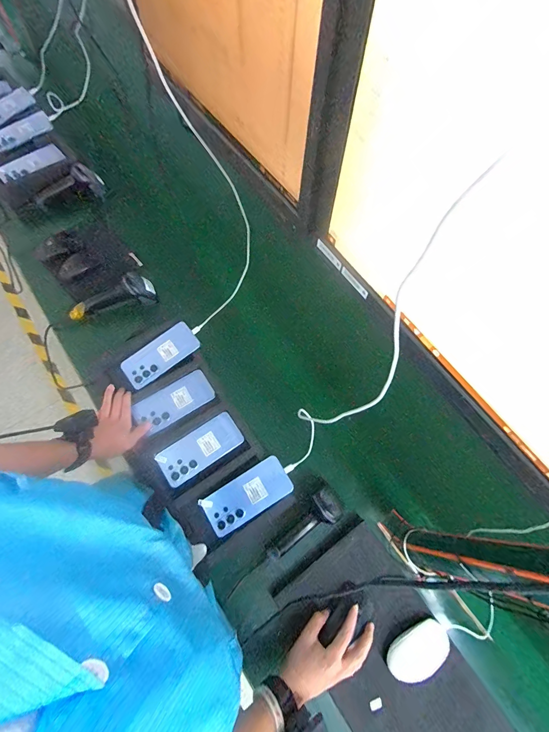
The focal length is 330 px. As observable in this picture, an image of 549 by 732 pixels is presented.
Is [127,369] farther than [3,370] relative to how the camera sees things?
No

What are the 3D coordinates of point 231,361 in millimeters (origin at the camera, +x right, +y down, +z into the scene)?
(-94, -9, 719)

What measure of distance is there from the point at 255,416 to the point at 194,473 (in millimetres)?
164

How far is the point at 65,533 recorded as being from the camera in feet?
0.856

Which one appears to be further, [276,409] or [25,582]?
[276,409]

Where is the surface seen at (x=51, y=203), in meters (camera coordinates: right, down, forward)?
(-0.573, -0.417, 0.851)

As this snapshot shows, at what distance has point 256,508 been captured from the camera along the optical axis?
24.97 inches

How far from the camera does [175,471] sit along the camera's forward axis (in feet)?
2.151

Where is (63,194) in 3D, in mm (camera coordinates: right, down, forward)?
(-543, -440, 851)

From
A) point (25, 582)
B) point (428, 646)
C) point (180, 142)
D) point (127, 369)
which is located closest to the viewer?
point (25, 582)

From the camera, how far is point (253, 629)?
21.61 inches

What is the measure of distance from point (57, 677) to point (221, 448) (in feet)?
1.635

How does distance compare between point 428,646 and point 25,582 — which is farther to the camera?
point 428,646

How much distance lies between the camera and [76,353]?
84.4 cm

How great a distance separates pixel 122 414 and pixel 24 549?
17.30 inches

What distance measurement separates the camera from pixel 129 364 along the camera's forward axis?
2.340 feet

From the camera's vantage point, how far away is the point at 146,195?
2.913 ft

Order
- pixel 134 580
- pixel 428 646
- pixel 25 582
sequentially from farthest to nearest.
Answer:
pixel 428 646 > pixel 134 580 > pixel 25 582

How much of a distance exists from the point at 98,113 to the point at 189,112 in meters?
0.628

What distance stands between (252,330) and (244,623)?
0.532m

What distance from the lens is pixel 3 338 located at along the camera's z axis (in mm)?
1483

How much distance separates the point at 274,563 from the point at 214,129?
0.705m

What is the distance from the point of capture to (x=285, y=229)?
23.94 inches
